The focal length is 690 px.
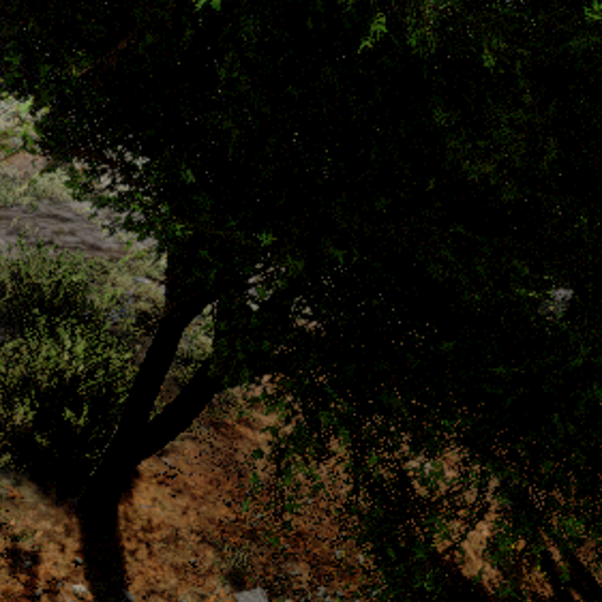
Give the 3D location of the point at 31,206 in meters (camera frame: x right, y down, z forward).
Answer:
(-4.64, -1.59, 11.10)

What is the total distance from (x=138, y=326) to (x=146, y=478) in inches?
122

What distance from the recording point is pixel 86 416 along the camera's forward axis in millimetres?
6852

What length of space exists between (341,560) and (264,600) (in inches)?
56.4

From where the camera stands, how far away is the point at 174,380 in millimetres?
8659

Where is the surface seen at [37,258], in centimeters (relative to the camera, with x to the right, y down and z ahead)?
(-364, -57, 892)

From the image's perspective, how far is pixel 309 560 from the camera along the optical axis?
6886mm

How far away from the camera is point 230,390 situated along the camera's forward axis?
910cm

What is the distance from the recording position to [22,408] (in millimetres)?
6294

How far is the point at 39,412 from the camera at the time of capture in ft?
22.1

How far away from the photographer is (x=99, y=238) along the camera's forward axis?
11.3m

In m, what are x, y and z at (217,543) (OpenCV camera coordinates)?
(-0.85, 2.31, 6.42)

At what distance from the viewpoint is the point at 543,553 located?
9.32 metres

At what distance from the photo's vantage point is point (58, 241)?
1052 centimetres
